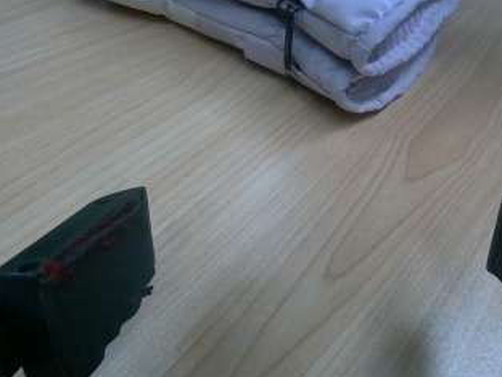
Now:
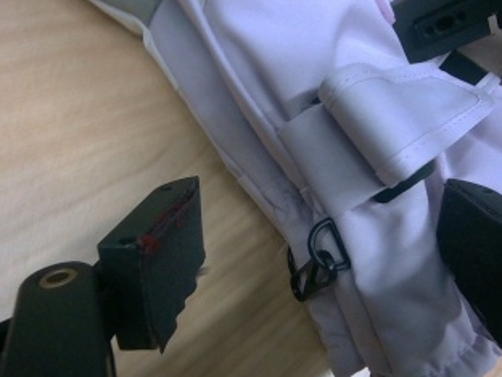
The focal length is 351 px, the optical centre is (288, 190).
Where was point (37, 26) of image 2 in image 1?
[101, 38]
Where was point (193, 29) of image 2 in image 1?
out of view
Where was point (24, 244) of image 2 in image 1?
[115, 126]
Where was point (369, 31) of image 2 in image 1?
out of view
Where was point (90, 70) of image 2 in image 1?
[136, 49]
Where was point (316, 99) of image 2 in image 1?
out of view
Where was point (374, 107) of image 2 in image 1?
out of view
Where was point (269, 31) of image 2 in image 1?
out of view
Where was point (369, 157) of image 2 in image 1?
out of view
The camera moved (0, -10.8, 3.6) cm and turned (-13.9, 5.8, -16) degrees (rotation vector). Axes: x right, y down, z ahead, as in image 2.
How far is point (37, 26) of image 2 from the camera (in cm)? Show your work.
Same point in image 1: (101, 38)
Lens distortion: small
Without the rotation = (101, 38) rotated by (13.9, -5.8, 16) degrees = (90, -158)
Parallax in y = -158 - 26 = -184 px
Pixels from centre = -158 - 190 = -348 px
Depth = (focal length * move down - pixels from centre * move ahead) / parallax = (351 * (-10.8) - (-348) * 3.6) / (-184) = (-3790.8 - (-1252.8)) / (-184) = -2538 / (-184) = 13.8 cm
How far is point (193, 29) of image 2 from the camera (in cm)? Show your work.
Same point in image 1: out of view, so can't triangulate
Depth ≈ 10.4 cm
